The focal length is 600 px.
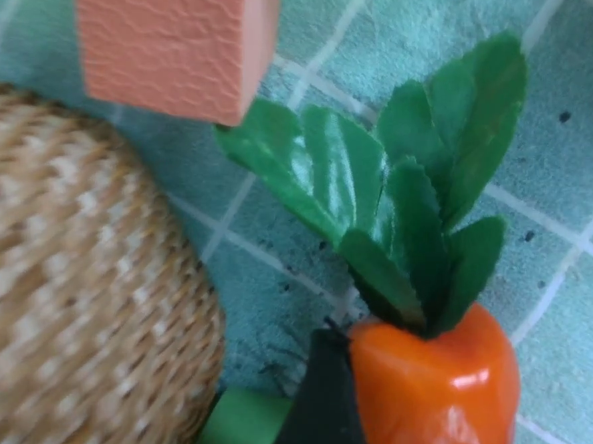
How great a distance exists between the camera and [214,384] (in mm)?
157

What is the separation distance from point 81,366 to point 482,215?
0.328 ft

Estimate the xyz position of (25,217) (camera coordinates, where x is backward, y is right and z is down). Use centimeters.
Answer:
(-10.0, -4.6, -0.1)

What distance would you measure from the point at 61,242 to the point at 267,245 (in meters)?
0.065

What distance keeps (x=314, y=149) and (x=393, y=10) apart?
0.144ft

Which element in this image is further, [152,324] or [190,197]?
[190,197]

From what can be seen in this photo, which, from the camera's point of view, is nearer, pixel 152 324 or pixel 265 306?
pixel 152 324

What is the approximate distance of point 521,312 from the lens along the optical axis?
0.510ft

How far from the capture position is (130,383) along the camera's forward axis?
0.353 feet

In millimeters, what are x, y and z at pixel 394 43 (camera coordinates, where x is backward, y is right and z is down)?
(-149, 24, -44)

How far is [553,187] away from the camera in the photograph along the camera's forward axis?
0.490 feet

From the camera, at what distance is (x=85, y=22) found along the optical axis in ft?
0.360

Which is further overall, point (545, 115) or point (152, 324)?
point (545, 115)

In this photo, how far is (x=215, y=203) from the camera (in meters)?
0.160

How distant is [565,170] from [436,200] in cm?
3.9

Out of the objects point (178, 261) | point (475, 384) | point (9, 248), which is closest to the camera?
point (9, 248)

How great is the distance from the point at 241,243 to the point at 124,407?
64 millimetres

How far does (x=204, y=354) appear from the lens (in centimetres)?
14.1

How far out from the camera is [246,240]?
16.0 cm

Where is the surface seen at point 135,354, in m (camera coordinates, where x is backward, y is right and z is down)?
(-0.112, -0.030, 0.025)

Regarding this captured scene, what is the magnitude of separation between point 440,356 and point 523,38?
79 millimetres

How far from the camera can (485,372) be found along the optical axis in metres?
0.115

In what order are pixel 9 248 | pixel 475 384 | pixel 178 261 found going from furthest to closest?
pixel 178 261, pixel 475 384, pixel 9 248
